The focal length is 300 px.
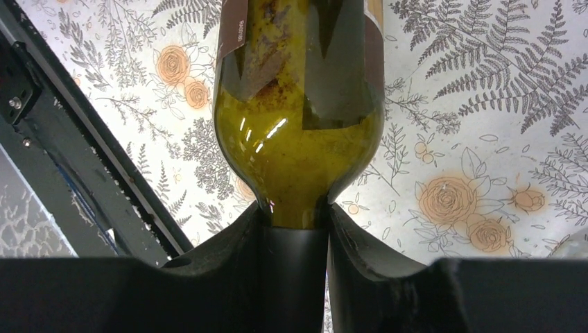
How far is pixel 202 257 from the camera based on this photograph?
0.079m

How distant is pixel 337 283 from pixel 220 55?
0.315 feet

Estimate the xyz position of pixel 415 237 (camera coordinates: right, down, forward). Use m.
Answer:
(0.101, 0.058, 0.255)

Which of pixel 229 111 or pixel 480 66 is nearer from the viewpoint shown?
pixel 229 111

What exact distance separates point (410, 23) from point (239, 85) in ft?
0.627

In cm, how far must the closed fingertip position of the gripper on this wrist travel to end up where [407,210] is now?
14.3

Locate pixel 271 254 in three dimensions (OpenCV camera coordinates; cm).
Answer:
(-0.9, 3.1, 11.0)

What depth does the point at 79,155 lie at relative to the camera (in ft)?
1.191

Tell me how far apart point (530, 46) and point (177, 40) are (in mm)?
305

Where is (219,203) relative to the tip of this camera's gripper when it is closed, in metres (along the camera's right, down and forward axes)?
(-0.080, 0.017, 0.162)

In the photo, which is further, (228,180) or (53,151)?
(53,151)

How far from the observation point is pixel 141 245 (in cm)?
35.1

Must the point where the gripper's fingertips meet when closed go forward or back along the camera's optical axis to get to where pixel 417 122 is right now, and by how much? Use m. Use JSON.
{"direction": "forward", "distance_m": 0.094}

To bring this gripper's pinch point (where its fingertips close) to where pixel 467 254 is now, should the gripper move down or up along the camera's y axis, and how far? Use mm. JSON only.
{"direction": "down", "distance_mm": 52}

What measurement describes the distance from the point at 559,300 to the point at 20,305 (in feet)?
0.185

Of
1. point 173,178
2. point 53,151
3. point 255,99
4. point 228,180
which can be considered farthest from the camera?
point 53,151

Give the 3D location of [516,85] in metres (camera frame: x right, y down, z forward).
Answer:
(0.163, -0.062, 0.220)

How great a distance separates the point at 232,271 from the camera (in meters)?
0.077

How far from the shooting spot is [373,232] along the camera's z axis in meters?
0.266

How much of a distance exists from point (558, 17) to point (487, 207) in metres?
0.142

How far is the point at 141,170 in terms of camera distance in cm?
33.8

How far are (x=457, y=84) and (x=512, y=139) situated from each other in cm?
5.8

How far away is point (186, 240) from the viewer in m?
0.333

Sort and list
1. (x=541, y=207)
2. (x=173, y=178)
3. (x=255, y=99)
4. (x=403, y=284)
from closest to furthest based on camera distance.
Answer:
(x=403, y=284) → (x=255, y=99) → (x=541, y=207) → (x=173, y=178)

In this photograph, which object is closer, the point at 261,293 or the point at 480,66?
the point at 261,293

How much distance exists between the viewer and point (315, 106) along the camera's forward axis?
0.103 meters

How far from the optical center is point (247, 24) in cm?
10.5
